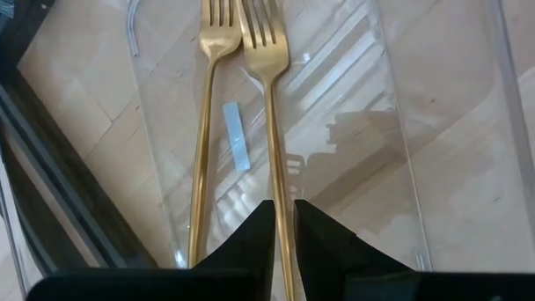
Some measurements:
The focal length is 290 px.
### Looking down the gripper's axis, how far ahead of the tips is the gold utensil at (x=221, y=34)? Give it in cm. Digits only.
7.7

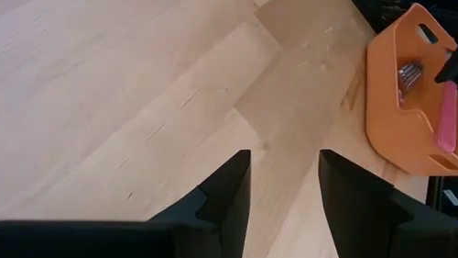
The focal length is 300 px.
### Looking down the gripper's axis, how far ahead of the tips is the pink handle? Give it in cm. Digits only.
17.4

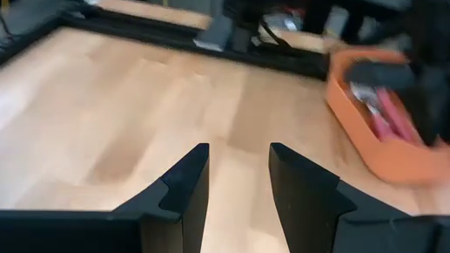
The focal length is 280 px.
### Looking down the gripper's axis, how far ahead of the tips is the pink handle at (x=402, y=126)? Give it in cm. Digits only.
25.0

